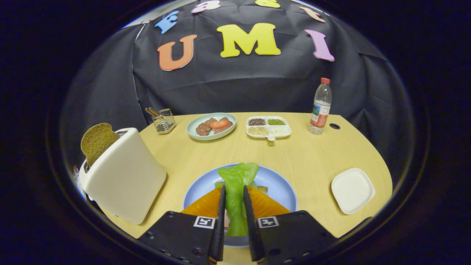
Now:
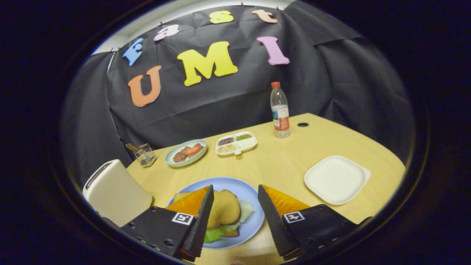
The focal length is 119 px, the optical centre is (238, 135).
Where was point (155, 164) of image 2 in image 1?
[174, 132]
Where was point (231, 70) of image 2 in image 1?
[273, 52]
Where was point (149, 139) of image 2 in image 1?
[170, 103]
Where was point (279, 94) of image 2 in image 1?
[327, 90]
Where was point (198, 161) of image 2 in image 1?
[224, 138]
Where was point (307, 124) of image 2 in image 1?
[339, 127]
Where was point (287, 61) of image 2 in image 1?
[332, 58]
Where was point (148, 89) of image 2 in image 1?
[179, 55]
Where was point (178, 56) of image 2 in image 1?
[217, 28]
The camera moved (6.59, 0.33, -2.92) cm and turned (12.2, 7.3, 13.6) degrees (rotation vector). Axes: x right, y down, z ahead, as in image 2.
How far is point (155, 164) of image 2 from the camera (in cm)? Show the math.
Same point in image 1: (174, 132)
Lens distortion: too large to triangulate
Estimated depth ≈ 44.8 cm
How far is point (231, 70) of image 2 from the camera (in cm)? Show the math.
Same point in image 1: (273, 52)
Lens distortion: too large to triangulate
Estimated depth ≈ 64.5 cm
